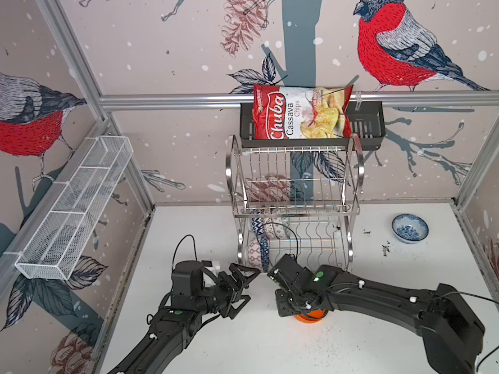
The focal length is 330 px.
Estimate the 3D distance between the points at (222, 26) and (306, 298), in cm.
72.8
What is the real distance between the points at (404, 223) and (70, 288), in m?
1.03
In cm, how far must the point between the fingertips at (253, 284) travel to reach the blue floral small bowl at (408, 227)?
60.8
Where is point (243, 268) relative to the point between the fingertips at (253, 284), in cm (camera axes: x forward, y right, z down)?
-5.2, -1.9, -4.6
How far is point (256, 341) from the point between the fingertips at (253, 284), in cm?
17.5
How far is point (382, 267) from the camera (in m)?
1.09
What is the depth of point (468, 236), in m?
1.17
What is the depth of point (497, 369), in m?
0.86
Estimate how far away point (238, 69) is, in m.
0.93
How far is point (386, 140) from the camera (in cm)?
110.6
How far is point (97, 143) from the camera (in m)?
0.92
